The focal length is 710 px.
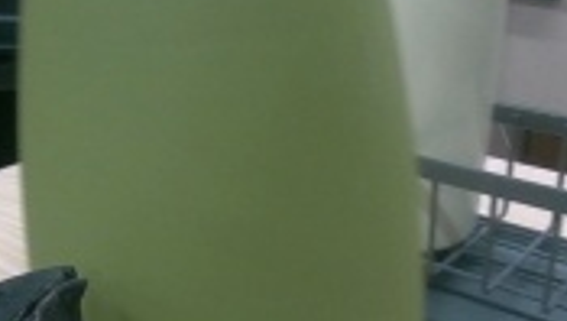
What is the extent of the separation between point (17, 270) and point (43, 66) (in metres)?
0.354

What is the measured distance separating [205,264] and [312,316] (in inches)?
0.73

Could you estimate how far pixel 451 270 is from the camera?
350 mm

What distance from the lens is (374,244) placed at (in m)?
0.111

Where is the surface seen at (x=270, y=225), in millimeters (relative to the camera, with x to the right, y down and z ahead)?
(-2, 10, 105)

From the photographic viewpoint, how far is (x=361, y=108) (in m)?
0.106

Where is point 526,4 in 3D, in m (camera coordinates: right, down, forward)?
(0.563, -0.355, 1.643)

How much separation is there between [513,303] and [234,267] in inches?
10.18

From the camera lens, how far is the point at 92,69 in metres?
0.107

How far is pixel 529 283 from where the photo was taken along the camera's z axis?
0.337 metres

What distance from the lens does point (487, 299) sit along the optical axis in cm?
33.4

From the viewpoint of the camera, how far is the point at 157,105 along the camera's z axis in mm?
103

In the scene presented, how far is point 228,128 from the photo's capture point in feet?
0.335

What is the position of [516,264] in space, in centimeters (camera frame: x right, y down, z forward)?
(11.9, 5.3, 34.8)

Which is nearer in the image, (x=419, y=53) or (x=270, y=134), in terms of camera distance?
(x=270, y=134)

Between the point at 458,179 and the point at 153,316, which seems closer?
the point at 153,316

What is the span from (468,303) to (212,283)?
0.842 feet

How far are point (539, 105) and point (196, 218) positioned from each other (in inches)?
67.80

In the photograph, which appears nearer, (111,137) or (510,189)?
(111,137)

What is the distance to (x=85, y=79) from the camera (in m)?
0.108
